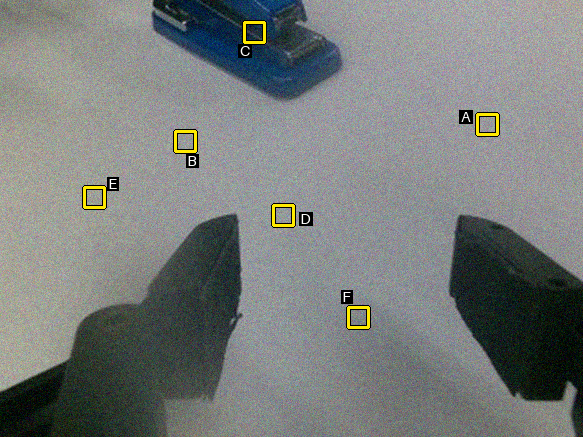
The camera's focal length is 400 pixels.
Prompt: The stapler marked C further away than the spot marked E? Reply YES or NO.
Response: YES

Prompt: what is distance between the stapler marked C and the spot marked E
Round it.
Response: 5 inches

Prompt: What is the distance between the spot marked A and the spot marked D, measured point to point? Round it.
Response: 4 inches

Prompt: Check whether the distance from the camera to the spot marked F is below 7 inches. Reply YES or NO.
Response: YES

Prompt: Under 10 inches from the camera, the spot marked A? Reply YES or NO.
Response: YES

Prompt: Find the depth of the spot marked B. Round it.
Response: 8 inches

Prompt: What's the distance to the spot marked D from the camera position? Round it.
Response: 6 inches

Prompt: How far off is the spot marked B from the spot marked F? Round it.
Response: 5 inches

